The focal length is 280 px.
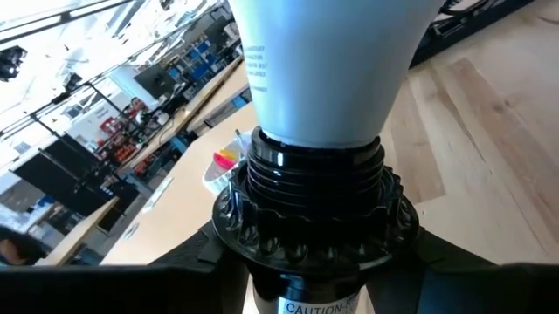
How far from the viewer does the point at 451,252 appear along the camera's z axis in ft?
0.207

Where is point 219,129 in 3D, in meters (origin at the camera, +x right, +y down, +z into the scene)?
(-0.298, -0.146, 1.370)

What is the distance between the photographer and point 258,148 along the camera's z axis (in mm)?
74

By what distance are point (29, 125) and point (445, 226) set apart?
541.3 cm

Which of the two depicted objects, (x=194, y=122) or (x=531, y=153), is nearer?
(x=531, y=153)

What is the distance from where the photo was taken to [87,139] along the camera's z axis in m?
4.027

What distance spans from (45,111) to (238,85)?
10.937 feet

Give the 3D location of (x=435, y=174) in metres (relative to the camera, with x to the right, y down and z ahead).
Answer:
(0.172, 0.017, 0.313)

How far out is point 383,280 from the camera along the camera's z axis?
0.259ft

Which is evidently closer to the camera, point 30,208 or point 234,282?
point 234,282

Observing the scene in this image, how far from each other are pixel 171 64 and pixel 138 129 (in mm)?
1443

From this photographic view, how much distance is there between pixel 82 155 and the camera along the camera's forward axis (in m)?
3.471

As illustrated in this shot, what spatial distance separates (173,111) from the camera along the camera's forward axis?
4.084 metres

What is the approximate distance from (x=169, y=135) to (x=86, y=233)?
3.070ft

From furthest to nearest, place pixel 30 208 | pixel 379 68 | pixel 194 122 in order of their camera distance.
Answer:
1. pixel 30 208
2. pixel 194 122
3. pixel 379 68

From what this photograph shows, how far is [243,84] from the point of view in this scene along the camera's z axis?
2.274 metres

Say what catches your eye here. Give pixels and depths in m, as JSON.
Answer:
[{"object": "black socket", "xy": [316, 217], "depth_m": 0.067}]

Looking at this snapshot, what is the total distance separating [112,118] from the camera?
4163 millimetres
